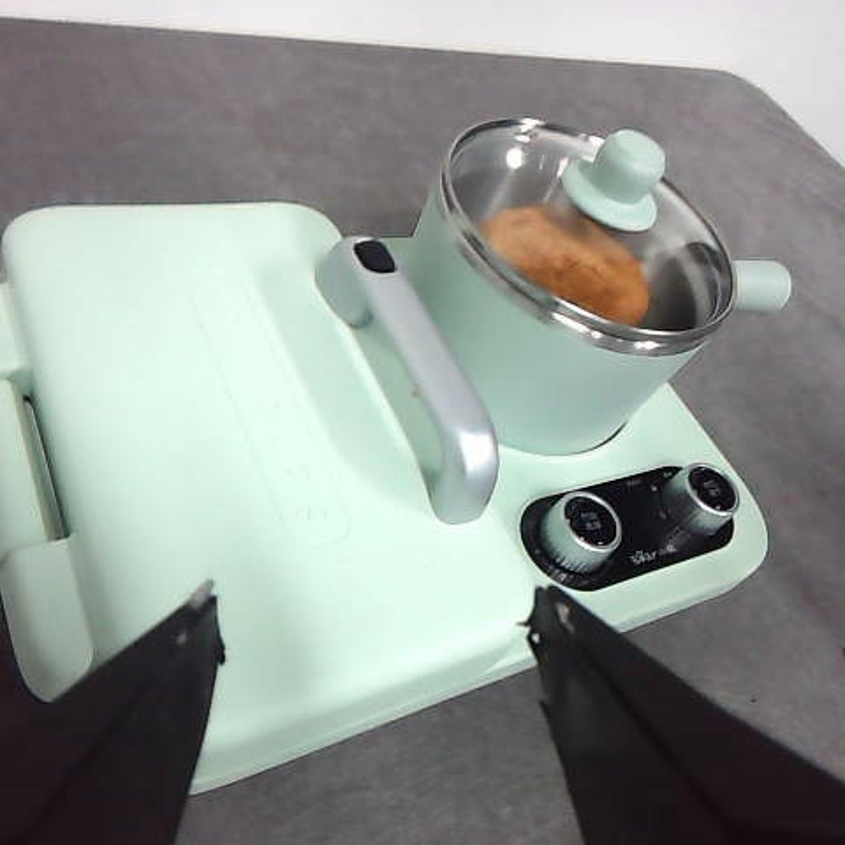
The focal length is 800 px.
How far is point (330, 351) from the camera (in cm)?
36.5
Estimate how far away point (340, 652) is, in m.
0.280
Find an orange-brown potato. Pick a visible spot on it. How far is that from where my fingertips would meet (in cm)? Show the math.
Where the fingertips would meet: at (385, 615), depth: about 12.3 cm
Orange-brown potato: at (564, 261), depth: about 38.5 cm
Forward = object depth - fingertip depth = 38.5 - 12.3 = 26.2 cm
Right of the fingertips: about 8.8 cm
Down from the fingertips: about -10.8 cm
Straight-line distance = sqrt(forward^2 + right^2 + down^2) = sqrt(26.2^2 + 8.8^2 + (-10.8)^2) = 29.7 cm
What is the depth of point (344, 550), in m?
0.304
